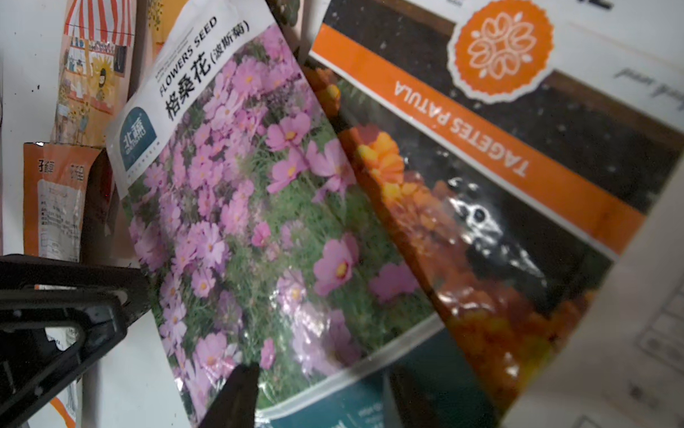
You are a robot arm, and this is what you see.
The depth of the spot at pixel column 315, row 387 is 12.0 cm.
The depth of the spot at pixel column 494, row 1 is 9.2 cm.
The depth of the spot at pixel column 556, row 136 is 8.9 cm.
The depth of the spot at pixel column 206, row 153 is 14.1 cm.
